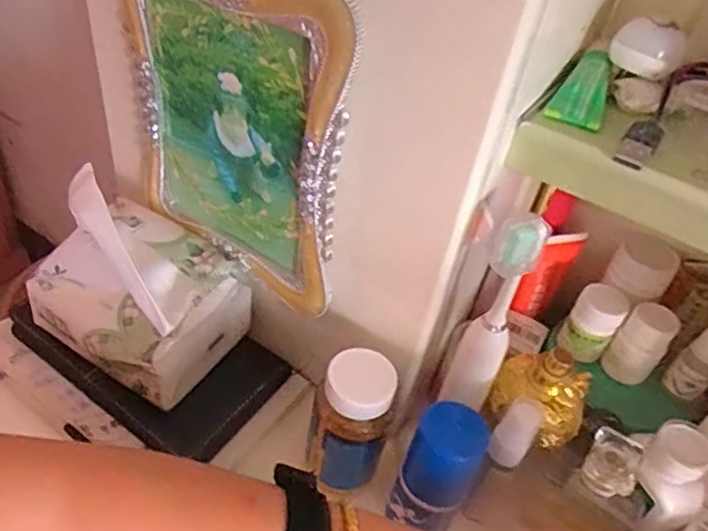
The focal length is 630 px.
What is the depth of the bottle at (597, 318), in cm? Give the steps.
Edge pixels: (616, 289), (571, 358)
True size: about 5.2 cm
Size in the image = sqrt((616 - 571)^2 + (358 - 289)^2) = 82 px
Depth = focal length * true size / size in the image = 630 * 5.2 / 82 = 40.0 cm
